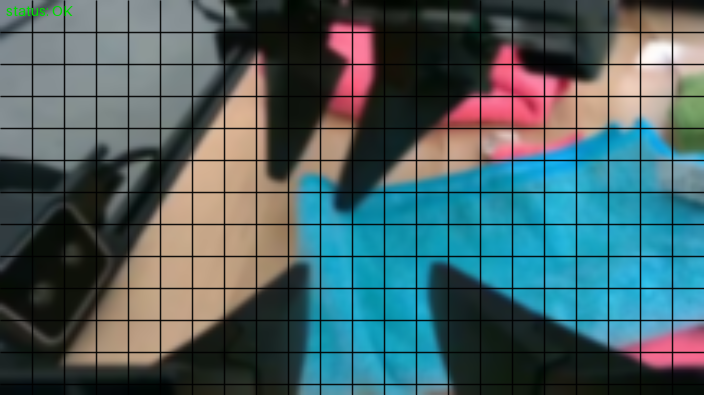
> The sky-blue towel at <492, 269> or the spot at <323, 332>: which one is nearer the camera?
The nearer one is the spot at <323, 332>.
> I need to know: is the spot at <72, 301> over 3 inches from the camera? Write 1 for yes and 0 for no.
1
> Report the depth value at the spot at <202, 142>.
Close to 10.0 inches.
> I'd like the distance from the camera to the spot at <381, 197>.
The depth is 8.4 inches.
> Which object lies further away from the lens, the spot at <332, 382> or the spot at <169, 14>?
Farther: the spot at <169, 14>
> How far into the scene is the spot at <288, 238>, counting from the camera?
The depth is 8.2 inches.
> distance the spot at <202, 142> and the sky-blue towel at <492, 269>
About 7.2 inches.
